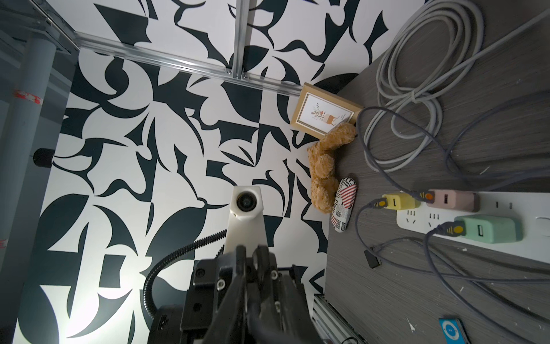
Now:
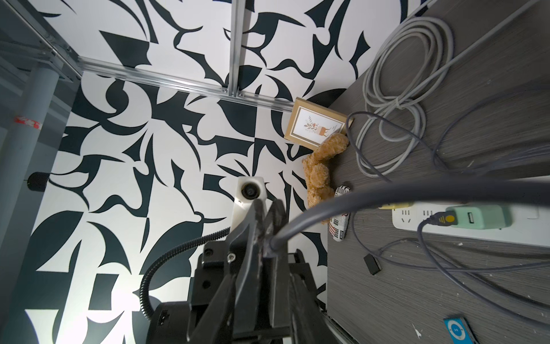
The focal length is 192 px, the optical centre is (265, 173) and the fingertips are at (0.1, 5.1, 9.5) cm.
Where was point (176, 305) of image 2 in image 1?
[175, 309]
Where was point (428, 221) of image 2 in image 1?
[436, 231]
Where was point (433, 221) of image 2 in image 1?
[441, 231]
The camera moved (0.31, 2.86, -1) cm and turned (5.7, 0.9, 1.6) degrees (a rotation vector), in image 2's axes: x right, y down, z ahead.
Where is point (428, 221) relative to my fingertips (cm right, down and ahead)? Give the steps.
In image 1: (436, 231)
Lens distortion: small
Corrected for the turn = (436, 231) rotated by (-5.7, -0.9, -1.6) degrees = (438, 247)
Parallax in y = 247 - 221 = 26 px
Pixels from centre = 247 - 173 = 74 px
Depth = (focal length × move down - pixels from centre × move ahead) / parallax = (192 × 2.86 - 74 × (-1)) / 26 = (549.12 - (-74)) / 26 = 623.12 / 26 = 24.0 cm
Right of the camera ≈ 20.5 cm
Down from the camera ≈ 5.5 cm
From the fingertips = (right, down, depth) - fingertips = (20.5, 5.5, 24.0) - (0.1, 5.1, 9.5) = (20.4, 0.4, 14.5) cm
Would the fingertips close on that exact spot? no
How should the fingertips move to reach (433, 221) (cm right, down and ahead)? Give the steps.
In image 1: (441, 231)
Lens distortion: small
Corrected for the turn = (441, 231) rotated by (-5.7, -0.9, -1.6) degrees = (443, 246)
Parallax in y = 246 - 221 = 25 px
Pixels from centre = 246 - 173 = 73 px
Depth = (focal length × move down - pixels from centre × move ahead) / parallax = (192 × 2.86 - 73 × (-1)) / 25 = (549.12 - (-73)) / 25 = 622.12 / 25 = 24.9 cm
Right of the camera ≈ 21.9 cm
Down from the camera ≈ 5.7 cm
From the fingertips = (right, down, depth) - fingertips = (21.9, 5.7, 24.9) - (0.1, 5.1, 9.5) = (21.8, 0.6, 15.4) cm
Would the fingertips close on that exact spot? no
